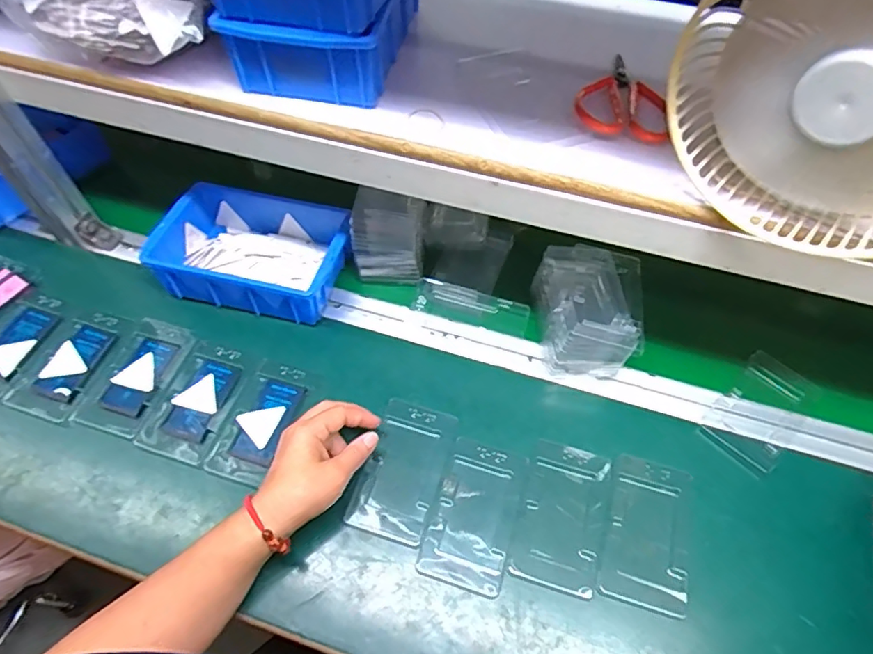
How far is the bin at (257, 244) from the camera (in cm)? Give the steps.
Edges: (150, 232), (340, 271)
Actual span ≈ 22.5 cm
Span in pixels = √((340 − 150)² + (271 − 232)²) = 194 px
Focal length ≈ 540 px
Depth = focal length × actual span ÷ span in pixels = 540 × 22.5 ÷ 194 = 62.6 cm
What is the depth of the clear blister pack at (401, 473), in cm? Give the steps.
Edges: (424, 408), (380, 536)
Actual span ≈ 12.9 cm
Span in pixels = √((424 − 380)² + (536 − 408)²) = 135 px
Depth = focal length × actual span ÷ span in pixels = 540 × 12.9 ÷ 135 = 51.6 cm
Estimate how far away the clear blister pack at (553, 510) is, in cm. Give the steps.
Edges: (580, 449), (549, 588)
Actual span ≈ 13.1 cm
Span in pixels = √((580 − 549)² + (588 − 449)²) = 142 px
Depth = focal length × actual span ÷ span in pixels = 540 × 13.1 ÷ 142 = 49.8 cm
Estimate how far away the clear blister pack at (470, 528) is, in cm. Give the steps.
Edges: (500, 449), (454, 586)
Actual span ≈ 13.2 cm
Span in pixels = √((500 − 454)² + (586 − 449)²) = 145 px
Depth = focal length × actual span ÷ span in pixels = 540 × 13.2 ÷ 145 = 49.2 cm
